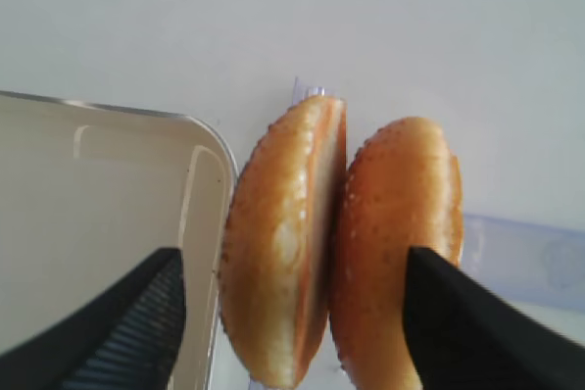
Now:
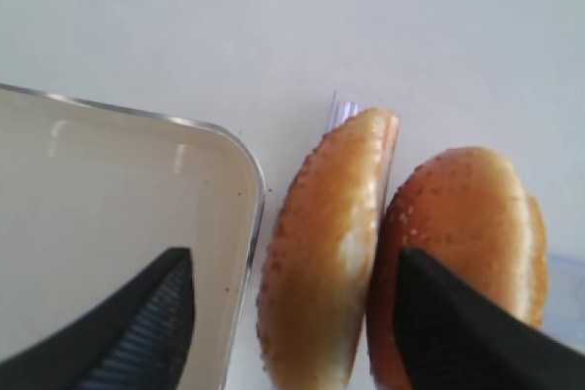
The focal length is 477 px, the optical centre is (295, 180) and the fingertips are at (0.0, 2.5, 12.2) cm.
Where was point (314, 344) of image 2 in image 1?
[260, 321]
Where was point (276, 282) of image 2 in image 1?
[226, 271]
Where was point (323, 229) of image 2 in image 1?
[260, 222]
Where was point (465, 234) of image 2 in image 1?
[390, 192]
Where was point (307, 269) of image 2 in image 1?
[248, 258]
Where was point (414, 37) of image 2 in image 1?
[372, 19]
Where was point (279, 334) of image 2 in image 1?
[233, 317]
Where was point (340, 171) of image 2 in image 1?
[274, 165]
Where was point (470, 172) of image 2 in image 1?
[399, 138]
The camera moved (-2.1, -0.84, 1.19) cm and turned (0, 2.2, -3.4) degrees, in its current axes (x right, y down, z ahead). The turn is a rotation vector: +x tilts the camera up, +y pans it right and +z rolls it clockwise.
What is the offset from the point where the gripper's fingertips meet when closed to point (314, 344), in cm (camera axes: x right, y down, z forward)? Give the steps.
In image 1: (260, 321)
Lens distortion: small
With the camera's turn undone = (260, 321) rotated by (0, -2.2, 3.4) degrees = (233, 319)
Disparity in x = 233 - 314 = -81 px
Pixels from centre = 233 - 295 = -62 px
Depth = (focal length · move right - pixels from centre · move ahead) / disparity = (477 · (-2.1) - (-62) · 1.19) / (-81) = (-1001.7 - (-73.78)) / (-81) = -927.92 / (-81) = 11.5 cm
Right of the camera = (x - centre x) · depth / focal length = (314 - 295) · 11.5 / 477 = 0.5 cm
Down from the camera = (y - centre y) · depth / focal length = (344 - 180) · 11.5 / 477 = 4.0 cm
From the fingertips = (right, down, depth) - fingertips = (0.5, 4.0, 11.5) - (0.0, 2.5, 12.2) = (0.5, 1.5, -0.7) cm
Would the fingertips close on that exact spot? yes
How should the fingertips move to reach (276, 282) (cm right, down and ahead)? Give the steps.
In image 1: (226, 271)
Lens distortion: small
With the camera's turn undone = (226, 271) rotated by (0, -2.2, 3.4) degrees = (202, 267)
Disparity in x = 202 - 276 = -74 px
Pixels from centre = 202 - 295 = -93 px
Depth = (focal length · move right - pixels from centre · move ahead) / disparity = (477 · (-2.1) - (-93) · 1.19) / (-74) = (-1001.7 - (-110.67)) / (-74) = -891.03 / (-74) = 12.0 cm
Right of the camera = (x - centre x) · depth / focal length = (276 - 295) · 12.0 / 477 = -0.5 cm
Down from the camera = (y - centre y) · depth / focal length = (282 - 180) · 12.0 / 477 = 2.6 cm
From the fingertips = (right, down, depth) - fingertips = (-0.5, 2.6, 12.0) - (0.0, 2.5, 12.2) = (-0.5, 0.1, -0.2) cm
Would the fingertips close on that exact spot? yes
